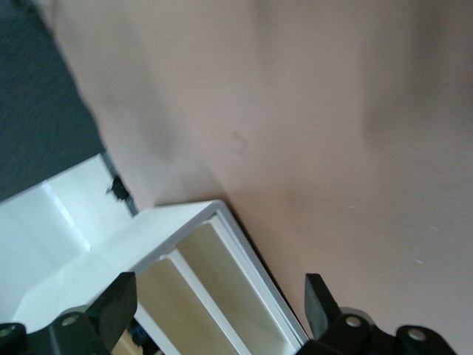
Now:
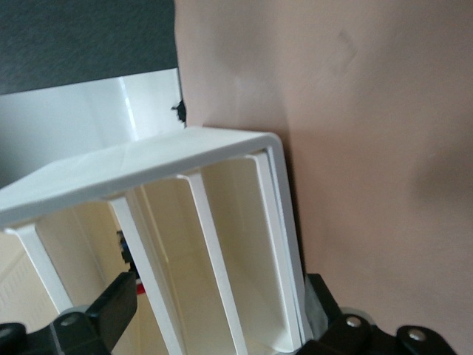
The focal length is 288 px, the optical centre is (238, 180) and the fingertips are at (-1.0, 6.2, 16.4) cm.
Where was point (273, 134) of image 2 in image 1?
[217, 200]
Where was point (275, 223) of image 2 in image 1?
[244, 263]
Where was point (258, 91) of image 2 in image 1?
[192, 172]
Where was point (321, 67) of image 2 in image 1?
[230, 152]
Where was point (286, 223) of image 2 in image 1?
[252, 260]
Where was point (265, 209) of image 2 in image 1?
[233, 255]
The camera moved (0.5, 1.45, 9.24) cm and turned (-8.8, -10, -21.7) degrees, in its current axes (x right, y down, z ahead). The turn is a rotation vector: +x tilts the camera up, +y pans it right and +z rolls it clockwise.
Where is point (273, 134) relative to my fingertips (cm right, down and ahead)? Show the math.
Match in image 1: (217, 200)
Lens distortion: small
Corrected for the turn = (217, 200) rotated by (8.8, 10, 21.7) degrees = (269, 157)
Disparity in y = 157 − 134 = 23 px
Pixels from centre = 157 − 180 = -23 px
Depth = (focal length × move down − pixels from centre × move ahead) / disparity = (288 × 1.45 − (-23) × 9.24) / 23 = (417.6 − (-212.52)) / 23 = 630.12 / 23 = 27.4 cm
Right of the camera = (x − centre x) × depth / focal length = (273 − 238) × 27.4 / 288 = 3.3 cm
Down from the camera = (y − centre y) × depth / focal length = (134 − 180) × 27.4 / 288 = -4.4 cm
Offset = (right, down, depth) − fingertips = (3.3, -4.4, 27.4) − (-1.0, 6.2, 16.4) = (4.3, -10.6, 11.0) cm
Would the fingertips close on that exact spot? no
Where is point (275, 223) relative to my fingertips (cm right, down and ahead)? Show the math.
Match in image 1: (244, 263)
Lens distortion: small
Corrected for the turn = (244, 263) rotated by (8.8, 10, 21.7) degrees = (270, 224)
Disparity in x = 270 − 275 = -5 px, too small to triangulate
Depth by eye ≈ 29.9 cm
Right of the camera = (x − centre x) × depth / focal length = (275 − 238) × 29.9 / 288 = 3.8 cm
Down from the camera = (y − centre y) × depth / focal length = (223 − 180) × 29.9 / 288 = 4.5 cm
Offset = (right, down, depth) − fingertips = (3.8, 4.5, 29.9) − (-1.0, 6.2, 16.4) = (4.8, -1.7, 13.5) cm
Would the fingertips close on that exact spot? no
